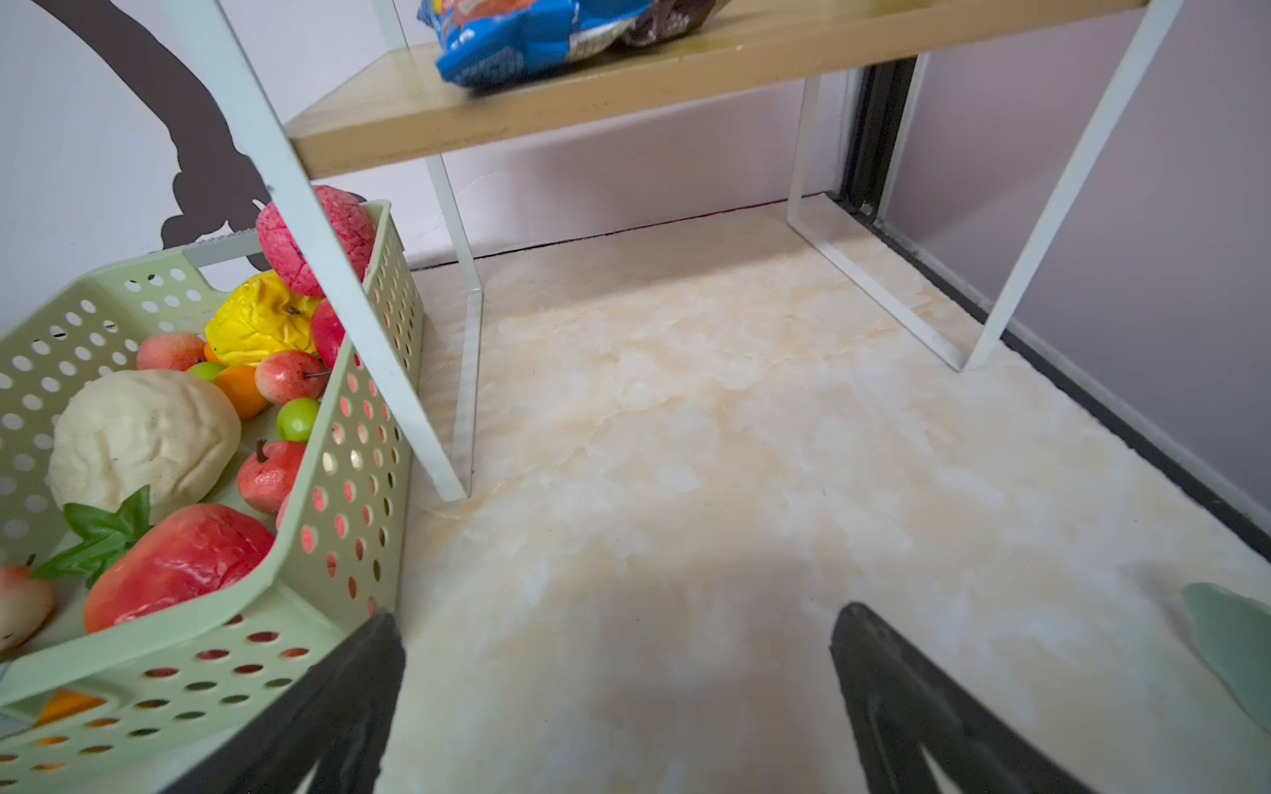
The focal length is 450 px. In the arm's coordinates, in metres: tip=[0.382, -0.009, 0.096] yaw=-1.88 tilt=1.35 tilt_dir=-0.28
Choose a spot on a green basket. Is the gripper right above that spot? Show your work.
Green basket: at (358, 447)
Going straight down, the gripper lands at: (647, 748)
Gap right in the picture ≈ -0.110 m
Gap up in the picture ≈ 0.086 m
Picture right, in the arm's axes = (cos(yaw), sin(yaw)) = (cos(-1.88), sin(-1.88)) = (-0.304, -0.953)
Picture up, in the arm's axes = (-sin(yaw), cos(yaw)) = (0.953, -0.304)
Move = gap right × picture right + gap up × picture up = -0.110 × (-0.304, -0.953) + 0.086 × (0.953, -0.304) = (0.115, 0.079) m
New position = tip + move = (0.382, -0.009) + (0.115, 0.079) = (0.497, 0.070) m
Length of the move = √(0.115² + 0.079²) = 0.140 m
Lined up (within 0.02 m)? 0.140 ≥ 0.02, so no
